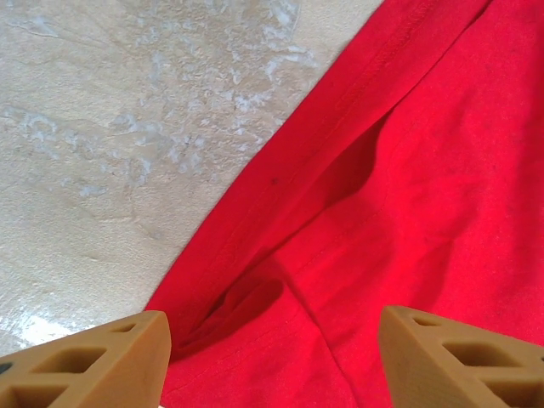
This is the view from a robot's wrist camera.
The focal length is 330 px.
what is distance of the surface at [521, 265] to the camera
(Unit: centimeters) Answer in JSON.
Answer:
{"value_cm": 17.8}
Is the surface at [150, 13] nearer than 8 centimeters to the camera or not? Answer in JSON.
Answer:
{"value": false}
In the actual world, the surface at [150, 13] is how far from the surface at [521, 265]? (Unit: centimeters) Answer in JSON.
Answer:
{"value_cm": 22.0}
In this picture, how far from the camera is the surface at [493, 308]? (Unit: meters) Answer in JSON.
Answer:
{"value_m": 0.175}
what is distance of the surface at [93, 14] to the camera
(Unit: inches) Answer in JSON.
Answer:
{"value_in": 5.0}
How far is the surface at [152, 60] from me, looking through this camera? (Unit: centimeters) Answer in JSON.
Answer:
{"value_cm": 13.2}
